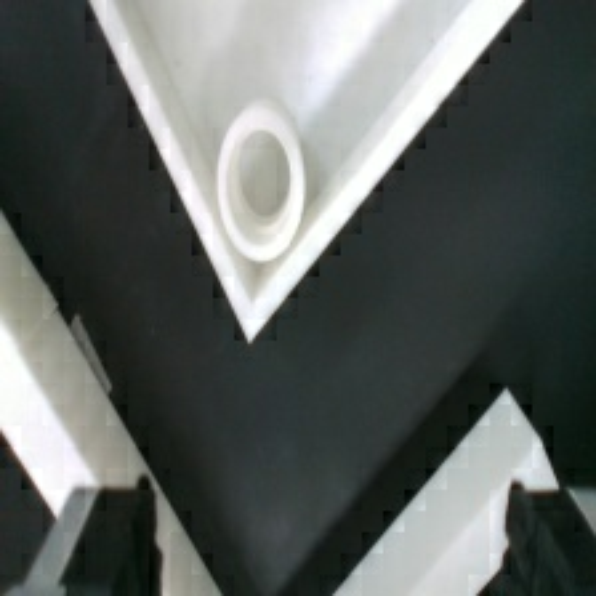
Could you tell me how far apart the round socket @ column 262, row 174 and the spot at pixel column 254, row 416 really are? I need it in millimeters.
=> The distance from the round socket @ column 262, row 174 to the spot at pixel column 254, row 416 is 66 mm.
Which lies at the greater depth: the spot at pixel column 163, row 118 or the spot at pixel column 57, row 275?
=> Of the spot at pixel column 163, row 118 and the spot at pixel column 57, row 275, the more remote from the camera is the spot at pixel column 57, row 275.
Checking: how far is the round socket @ column 262, row 174 from my camera right now? I need it in millimeters.
=> The round socket @ column 262, row 174 lies at roughly 185 mm from the camera.
Depth to the spot at pixel column 405, row 238, please. I need it in millimeters.
=> Relative to the camera, the spot at pixel column 405, row 238 sits at a depth of 192 mm.
Work out how far the spot at pixel column 49, row 301 is from the camera's viewpoint. I need it in millimeters.
=> From the viewpoint of this photo, the spot at pixel column 49, row 301 is 181 mm away.
which is deeper the spot at pixel column 254, row 416 or the spot at pixel column 208, row 41
=> Between the spot at pixel column 254, row 416 and the spot at pixel column 208, row 41, the object deeper in the scene is the spot at pixel column 254, row 416.
